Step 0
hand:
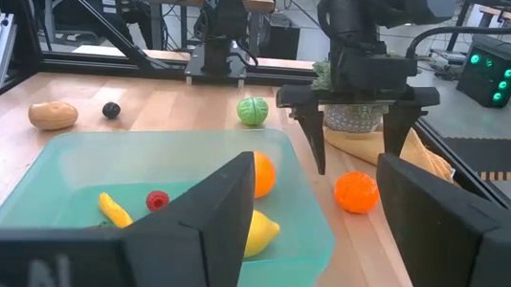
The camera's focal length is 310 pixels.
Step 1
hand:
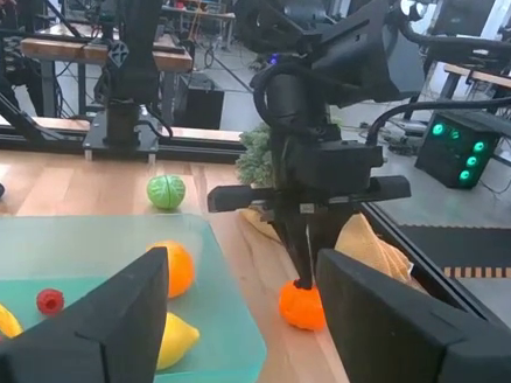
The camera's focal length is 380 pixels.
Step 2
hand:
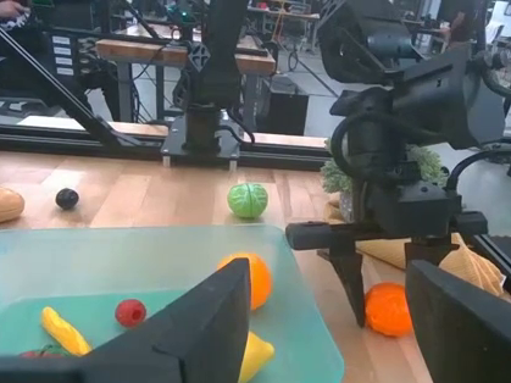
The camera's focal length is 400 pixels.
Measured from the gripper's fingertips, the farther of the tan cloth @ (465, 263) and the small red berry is the tan cloth.
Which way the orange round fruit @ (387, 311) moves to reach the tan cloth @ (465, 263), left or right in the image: right.
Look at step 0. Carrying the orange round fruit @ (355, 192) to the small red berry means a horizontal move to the left in the frame.
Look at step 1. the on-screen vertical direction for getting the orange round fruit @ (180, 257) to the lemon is down
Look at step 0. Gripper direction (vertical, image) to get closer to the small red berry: down.
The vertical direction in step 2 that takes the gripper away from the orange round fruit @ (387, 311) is up.
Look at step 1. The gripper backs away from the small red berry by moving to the right.
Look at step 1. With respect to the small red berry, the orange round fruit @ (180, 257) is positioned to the right in the frame.
